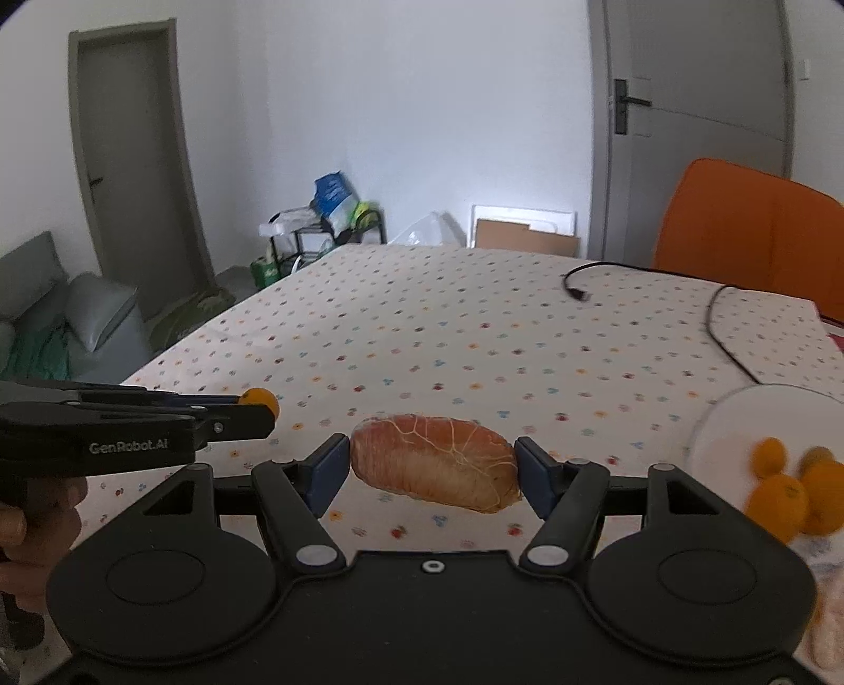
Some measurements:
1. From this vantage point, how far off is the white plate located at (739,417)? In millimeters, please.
178 mm
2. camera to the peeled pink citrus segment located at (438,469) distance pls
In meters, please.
0.123 m
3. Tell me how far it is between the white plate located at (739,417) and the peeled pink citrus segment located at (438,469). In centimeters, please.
18.6 cm
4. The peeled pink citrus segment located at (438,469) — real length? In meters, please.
0.057 m
